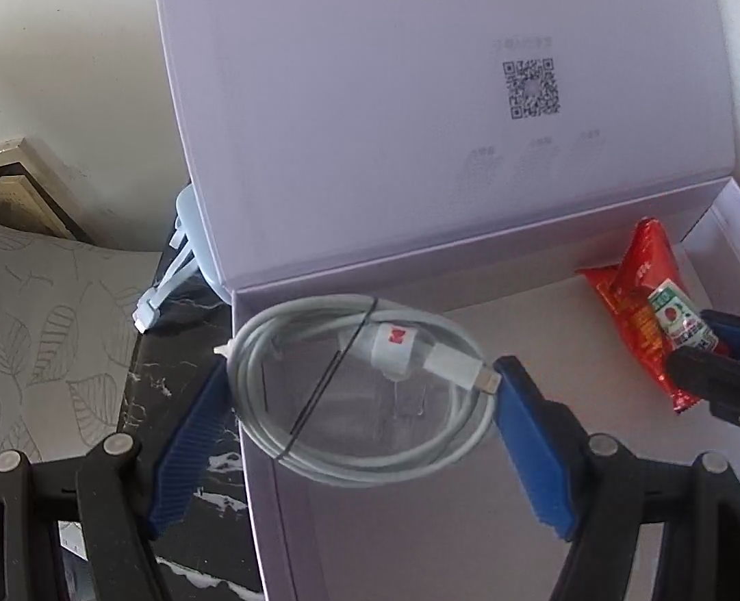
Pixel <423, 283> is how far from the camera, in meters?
Its depth is about 0.153 meters.

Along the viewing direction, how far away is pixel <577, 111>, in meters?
It's 0.117 meters away.

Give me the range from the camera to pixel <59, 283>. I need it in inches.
Looks like 21.1 inches.

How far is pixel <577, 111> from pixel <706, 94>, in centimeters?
Close to 7.2 centimeters.

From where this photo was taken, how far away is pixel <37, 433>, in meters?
Approximately 0.441 meters.

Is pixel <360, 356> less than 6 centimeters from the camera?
Nope

